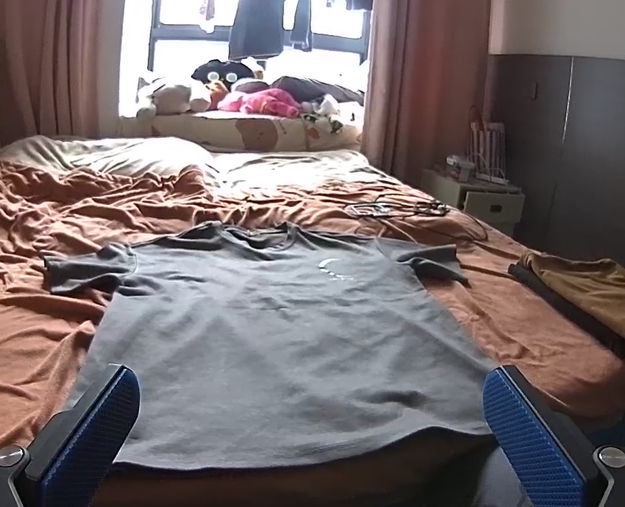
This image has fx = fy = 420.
Query: Point to the grey T-shirt. It may not be in the frame, in which case answer "not visible".
Result: [277, 337]
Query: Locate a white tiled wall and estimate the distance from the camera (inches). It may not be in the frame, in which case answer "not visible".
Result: not visible
Query: If you measured straight from the surface at [384, 42] to the surface at [41, 2] with a ruler, what would you get, in inches? Leave out the unit.
Result: 66.2
